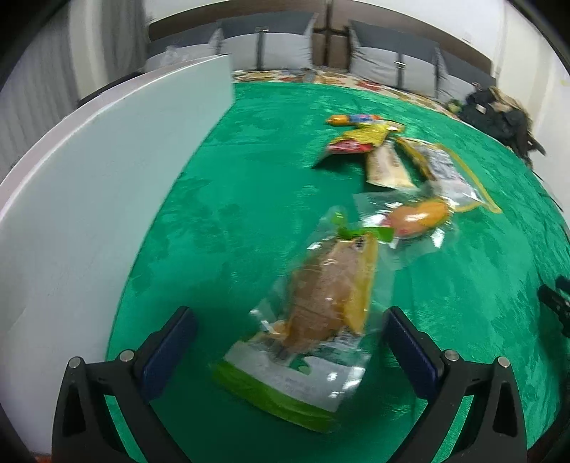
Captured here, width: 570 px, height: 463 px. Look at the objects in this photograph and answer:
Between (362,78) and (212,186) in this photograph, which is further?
(362,78)

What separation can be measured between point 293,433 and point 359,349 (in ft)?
0.184

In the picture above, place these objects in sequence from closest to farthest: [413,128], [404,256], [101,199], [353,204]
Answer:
[101,199], [404,256], [353,204], [413,128]

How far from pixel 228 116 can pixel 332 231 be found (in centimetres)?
25.9

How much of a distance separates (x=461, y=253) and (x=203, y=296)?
0.196m

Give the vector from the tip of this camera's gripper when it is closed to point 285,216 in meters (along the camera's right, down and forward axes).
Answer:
(-0.001, -0.055, 0.028)

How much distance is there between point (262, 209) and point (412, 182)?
15.3 cm

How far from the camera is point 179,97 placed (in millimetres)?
154

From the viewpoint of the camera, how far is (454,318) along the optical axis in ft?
0.357

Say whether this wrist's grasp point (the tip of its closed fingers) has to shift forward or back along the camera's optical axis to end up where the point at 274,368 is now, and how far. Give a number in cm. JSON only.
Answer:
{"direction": "back", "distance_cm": 3.4}

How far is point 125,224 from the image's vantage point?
11.8 centimetres

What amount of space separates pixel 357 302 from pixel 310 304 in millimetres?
22

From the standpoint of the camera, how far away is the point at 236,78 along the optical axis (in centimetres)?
79.4

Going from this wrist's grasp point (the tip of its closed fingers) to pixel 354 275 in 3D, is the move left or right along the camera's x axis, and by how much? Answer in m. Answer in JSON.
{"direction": "right", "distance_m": 0.032}

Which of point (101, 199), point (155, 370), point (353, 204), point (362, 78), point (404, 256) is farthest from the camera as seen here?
point (362, 78)

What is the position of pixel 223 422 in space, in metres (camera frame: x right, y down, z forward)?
(-0.031, 0.087, 0.079)

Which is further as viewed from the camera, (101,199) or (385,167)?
(385,167)

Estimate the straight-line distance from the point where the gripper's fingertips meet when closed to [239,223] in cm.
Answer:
6.5

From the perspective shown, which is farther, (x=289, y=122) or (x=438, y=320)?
(x=289, y=122)

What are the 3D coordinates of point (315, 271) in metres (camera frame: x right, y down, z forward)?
(0.013, 0.013, 0.103)

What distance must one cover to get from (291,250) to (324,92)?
0.417 metres

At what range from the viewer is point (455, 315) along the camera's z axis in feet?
0.361

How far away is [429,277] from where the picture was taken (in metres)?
0.128

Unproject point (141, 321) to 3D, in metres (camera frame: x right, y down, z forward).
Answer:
(-0.088, 0.047, 0.107)

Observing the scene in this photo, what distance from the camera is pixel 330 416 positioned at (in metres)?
0.082

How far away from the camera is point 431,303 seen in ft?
0.383

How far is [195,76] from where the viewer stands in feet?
0.561
